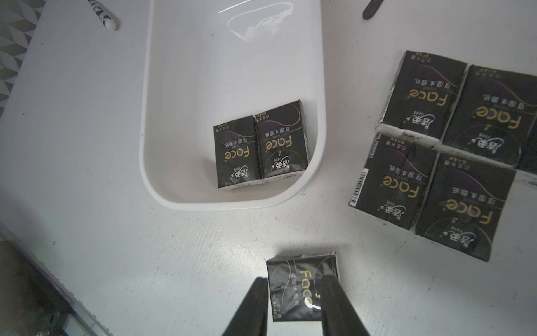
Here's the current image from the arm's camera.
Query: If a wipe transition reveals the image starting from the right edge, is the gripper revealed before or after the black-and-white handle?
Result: before
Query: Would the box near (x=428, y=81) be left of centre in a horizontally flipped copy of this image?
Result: yes
